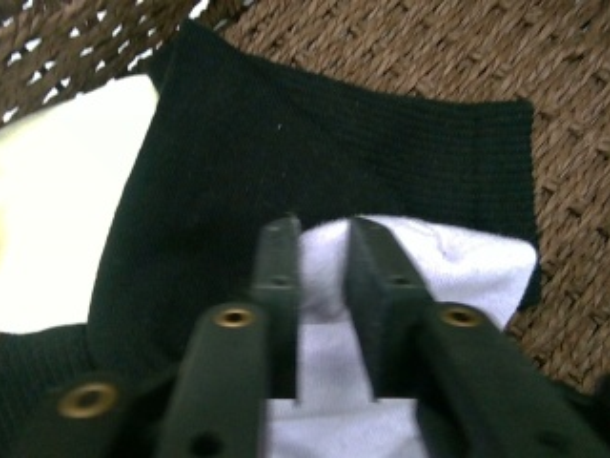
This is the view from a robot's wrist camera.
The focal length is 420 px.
(1) Looking at this photo, what's the depth of the black cloth at (x=294, y=144)?
Solution: 129mm
(2) Where along the depth axis is the pale lavender cloth at (x=448, y=260), counting from the camera?
Solution: 100mm
(3) does the camera sit more than 200mm from point (x=479, y=197)
Solution: nope
